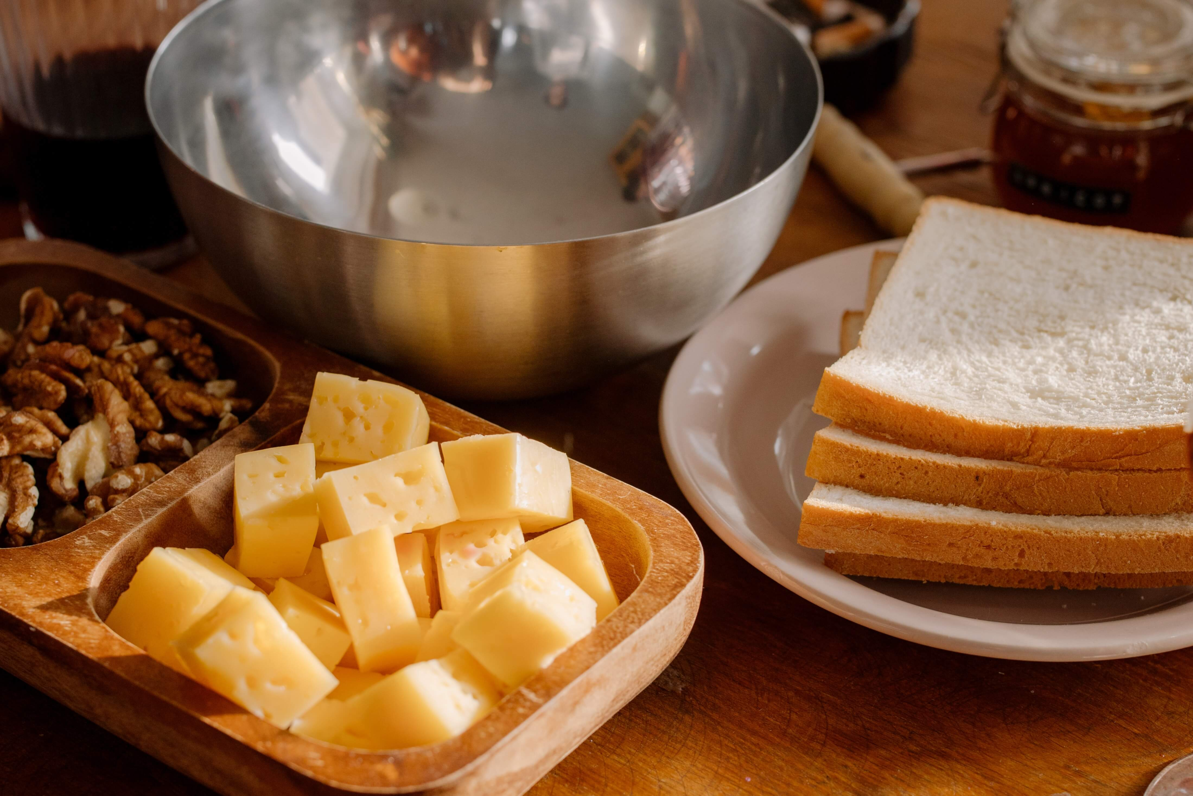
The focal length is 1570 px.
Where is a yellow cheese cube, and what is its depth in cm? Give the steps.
Position in the image: (254, 659)
Edges: (198, 621), (317, 702)
Span in pixels = sqrt((317 - 198)**2 + (702 - 621)**2) = 144 px
Physical span ~ 3.2 cm
Depth = focal length * physical span / span in pixels = 1570 * 3.2 / 144 = 34.9 cm
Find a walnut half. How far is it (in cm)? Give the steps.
Position in the image: (123, 485)
Edges: (88, 501), (159, 467)
Span in pixels = sqrt((159 - 88)**2 + (501 - 467)**2) = 79 px
Physical span ~ 2.1 cm
Depth = focal length * physical span / span in pixels = 1570 * 2.1 / 79 = 41.7 cm
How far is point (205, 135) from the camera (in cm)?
53.3
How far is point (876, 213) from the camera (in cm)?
60.5
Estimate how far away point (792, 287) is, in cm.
53.8
